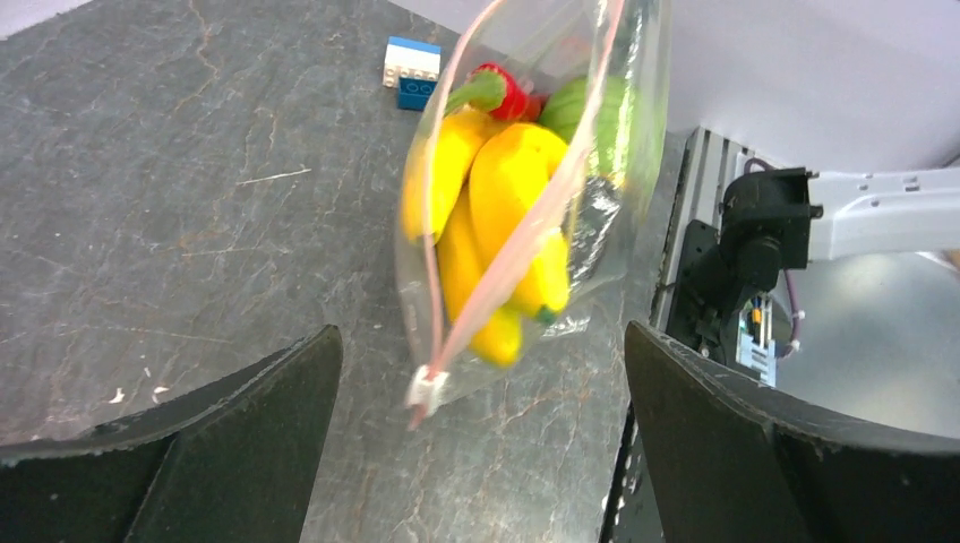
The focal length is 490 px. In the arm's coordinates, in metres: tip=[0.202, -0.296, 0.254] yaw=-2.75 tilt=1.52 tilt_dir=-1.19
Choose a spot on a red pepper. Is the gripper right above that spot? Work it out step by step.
Red pepper: pixel (491, 91)
Spot straight below the gripper: (412, 502)
Error right in the image ≈ 0.005 m
Error up in the image ≈ 0.125 m
Image right, in the arm's axes = (cos(yaw), sin(yaw)) = (cos(-2.75), sin(-2.75)) = (-0.924, -0.382)
Image up, in the arm's axes = (-sin(yaw), cos(yaw)) = (0.382, -0.924)
Move = error right · image right + error up · image up = 0.005 · (-0.924, -0.382) + 0.125 · (0.382, -0.924) = (0.043, -0.117) m
New position = tip + move = (0.202, -0.296) + (0.043, -0.117) = (0.245, -0.413) m
Length of the move = √(0.043² + (-0.117)²) = 0.125 m
Lined up (within 0.02 m)? 0.125 ≥ 0.02, so no
